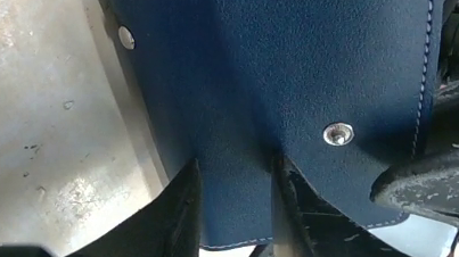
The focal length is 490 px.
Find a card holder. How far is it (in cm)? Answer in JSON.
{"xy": [286, 47], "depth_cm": 12.5}
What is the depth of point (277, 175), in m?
0.13
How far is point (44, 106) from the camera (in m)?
0.12
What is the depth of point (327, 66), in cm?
12.8
